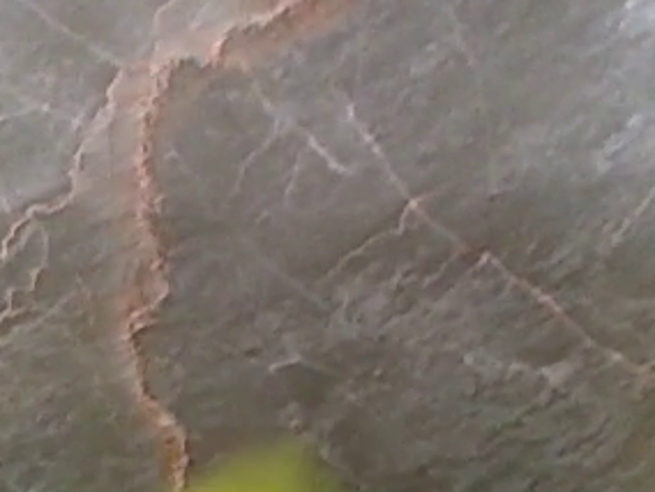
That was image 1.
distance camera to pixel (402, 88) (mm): 81
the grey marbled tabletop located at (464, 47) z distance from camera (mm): 80
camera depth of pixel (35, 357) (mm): 90
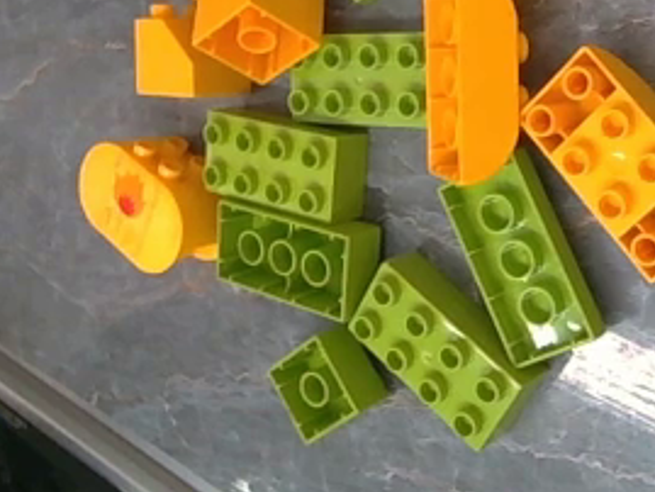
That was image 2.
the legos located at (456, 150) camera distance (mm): 279
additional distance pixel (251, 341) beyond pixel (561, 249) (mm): 114
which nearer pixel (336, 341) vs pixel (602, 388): pixel (602, 388)
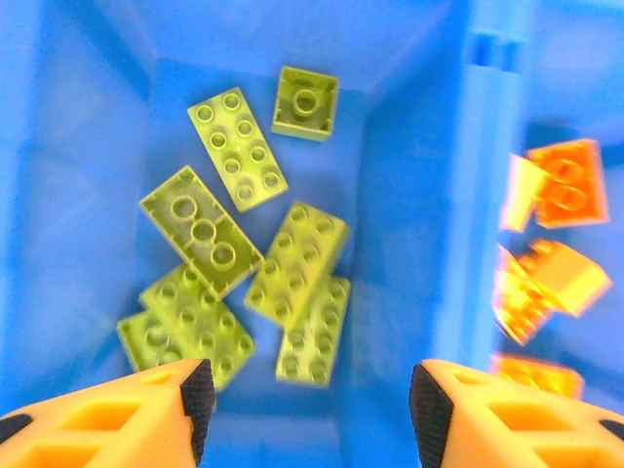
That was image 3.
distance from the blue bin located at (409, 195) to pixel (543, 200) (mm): 129
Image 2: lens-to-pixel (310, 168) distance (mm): 333
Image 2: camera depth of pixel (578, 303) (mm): 284
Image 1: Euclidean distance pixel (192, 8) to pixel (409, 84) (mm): 20
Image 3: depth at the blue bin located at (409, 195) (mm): 160
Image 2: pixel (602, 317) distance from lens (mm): 295
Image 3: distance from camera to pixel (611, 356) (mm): 219
